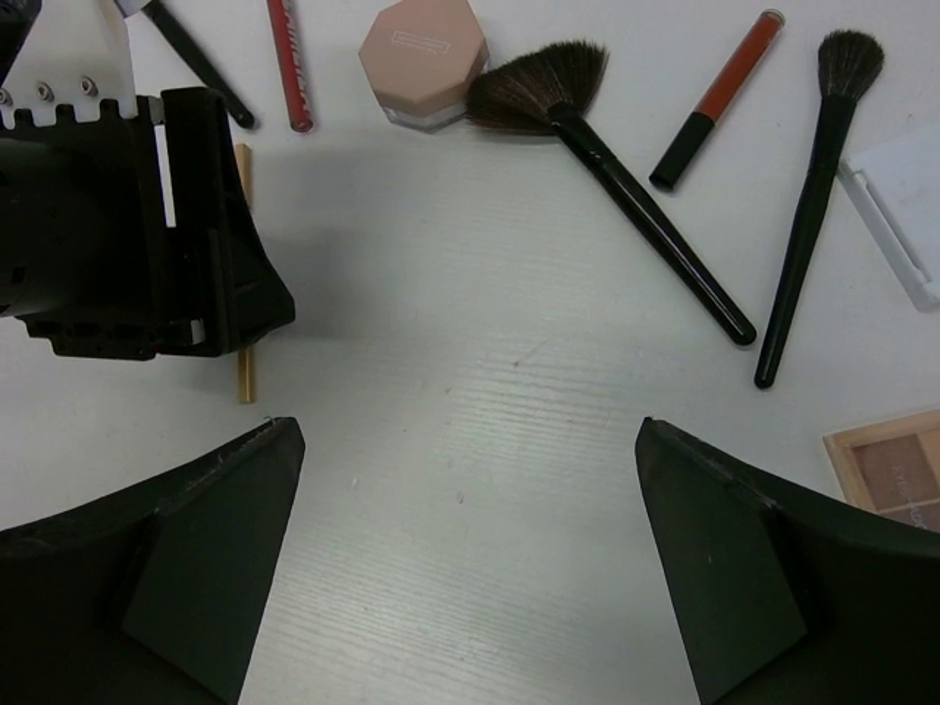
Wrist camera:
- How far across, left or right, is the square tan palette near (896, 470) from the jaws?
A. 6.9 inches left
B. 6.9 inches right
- B.
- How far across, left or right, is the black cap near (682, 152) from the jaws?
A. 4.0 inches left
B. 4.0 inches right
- B.
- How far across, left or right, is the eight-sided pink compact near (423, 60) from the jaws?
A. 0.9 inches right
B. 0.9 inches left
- B.
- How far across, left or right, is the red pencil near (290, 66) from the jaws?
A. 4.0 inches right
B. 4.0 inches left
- B.
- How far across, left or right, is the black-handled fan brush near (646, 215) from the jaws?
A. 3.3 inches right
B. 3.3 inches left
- A.
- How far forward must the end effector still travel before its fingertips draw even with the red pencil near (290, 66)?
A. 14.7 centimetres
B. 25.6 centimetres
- B.
